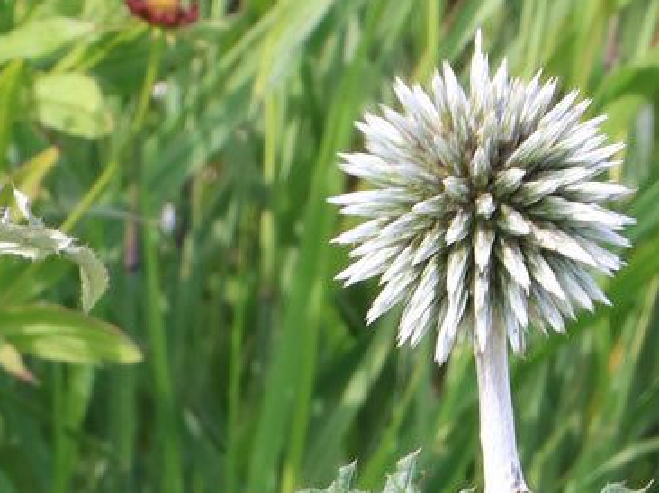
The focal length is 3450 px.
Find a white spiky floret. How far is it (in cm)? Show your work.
Location: (481, 207)
Endpoints: (413, 344), (539, 78)
Span in pixels = sqrt((539 - 413)^2 + (344 - 78)^2) = 294 px
Physical span ≈ 5.2 cm
Depth = focal length * physical span / span in pixels = 3450 * 5.2 / 294 = 61.0 cm
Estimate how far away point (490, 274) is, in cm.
60.8
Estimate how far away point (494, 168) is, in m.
0.606
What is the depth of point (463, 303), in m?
0.606
